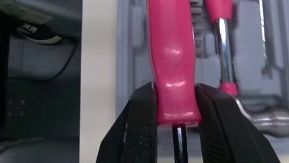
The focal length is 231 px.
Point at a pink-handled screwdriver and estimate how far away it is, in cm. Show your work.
Location: (172, 41)
Opposite edges: (155, 82), (193, 78)
Apparent size = √((193 − 155)² + (82 − 78)²) = 38 px
True size ≈ 1.6 cm
Depth = focal length × true size / apparent size = 231 × 1.6 / 38 = 9.7 cm
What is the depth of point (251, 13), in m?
0.160
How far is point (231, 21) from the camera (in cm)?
16.1
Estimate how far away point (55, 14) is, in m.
0.286
